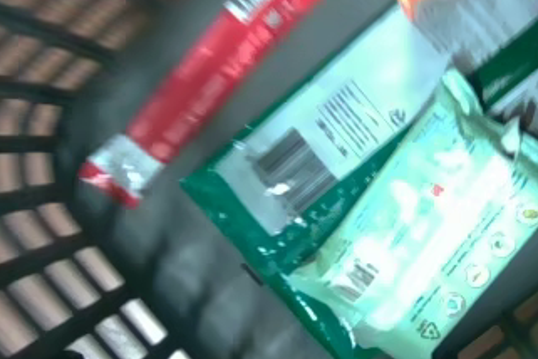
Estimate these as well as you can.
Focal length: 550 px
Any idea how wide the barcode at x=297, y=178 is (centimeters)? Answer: Somewhere near 3.6 cm.
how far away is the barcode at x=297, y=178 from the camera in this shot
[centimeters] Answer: Its depth is about 28.1 cm.
